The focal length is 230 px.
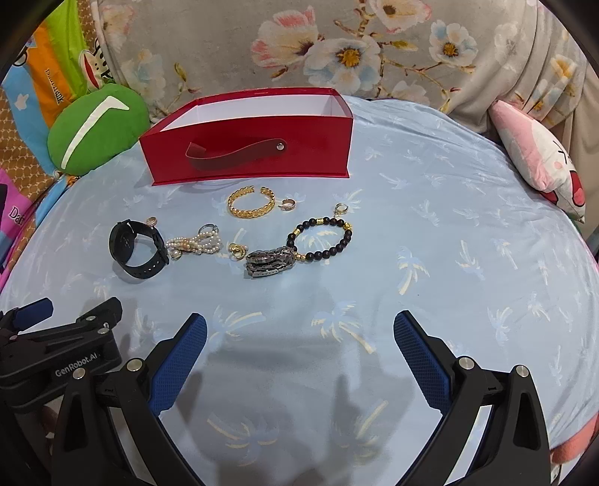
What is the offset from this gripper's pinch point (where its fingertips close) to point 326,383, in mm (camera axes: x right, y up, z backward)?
(17, -59, -19)

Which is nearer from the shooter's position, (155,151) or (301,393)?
(301,393)

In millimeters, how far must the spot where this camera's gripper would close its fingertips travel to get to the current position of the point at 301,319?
58

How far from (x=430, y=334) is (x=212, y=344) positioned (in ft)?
0.599

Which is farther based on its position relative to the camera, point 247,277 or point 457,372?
point 247,277

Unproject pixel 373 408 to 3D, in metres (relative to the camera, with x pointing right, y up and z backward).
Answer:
(0.052, -0.113, -0.134)

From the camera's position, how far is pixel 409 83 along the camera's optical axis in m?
0.496

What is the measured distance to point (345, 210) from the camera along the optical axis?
26.7 cm

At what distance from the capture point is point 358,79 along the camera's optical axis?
1.691 feet

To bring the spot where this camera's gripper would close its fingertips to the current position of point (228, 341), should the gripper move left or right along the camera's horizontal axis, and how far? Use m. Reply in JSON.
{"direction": "left", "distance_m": 0.059}

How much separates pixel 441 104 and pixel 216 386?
2.742 ft

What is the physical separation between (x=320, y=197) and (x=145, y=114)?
69.0cm

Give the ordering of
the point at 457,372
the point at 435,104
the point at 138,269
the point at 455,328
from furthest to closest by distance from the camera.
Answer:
the point at 435,104 → the point at 138,269 → the point at 455,328 → the point at 457,372

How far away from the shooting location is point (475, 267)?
21.2 cm

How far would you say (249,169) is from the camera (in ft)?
1.054

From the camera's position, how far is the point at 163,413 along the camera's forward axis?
0.124 m

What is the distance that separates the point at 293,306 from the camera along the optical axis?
0.627ft

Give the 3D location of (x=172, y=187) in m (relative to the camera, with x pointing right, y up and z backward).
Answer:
(-0.205, 0.103, -0.321)

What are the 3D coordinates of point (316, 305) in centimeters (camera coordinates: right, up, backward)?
(1.3, -4.6, -19.2)

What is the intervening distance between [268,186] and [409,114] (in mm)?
469

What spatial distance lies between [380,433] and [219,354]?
136 millimetres

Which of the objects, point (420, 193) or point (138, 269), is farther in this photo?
point (420, 193)

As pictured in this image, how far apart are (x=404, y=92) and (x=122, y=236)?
0.763 metres

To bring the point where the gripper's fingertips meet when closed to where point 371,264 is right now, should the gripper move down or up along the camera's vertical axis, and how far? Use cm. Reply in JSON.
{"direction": "up", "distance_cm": 2.3}

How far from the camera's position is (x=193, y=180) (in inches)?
12.89

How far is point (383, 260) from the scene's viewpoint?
22.2 cm

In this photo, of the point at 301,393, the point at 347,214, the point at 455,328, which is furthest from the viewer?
the point at 347,214
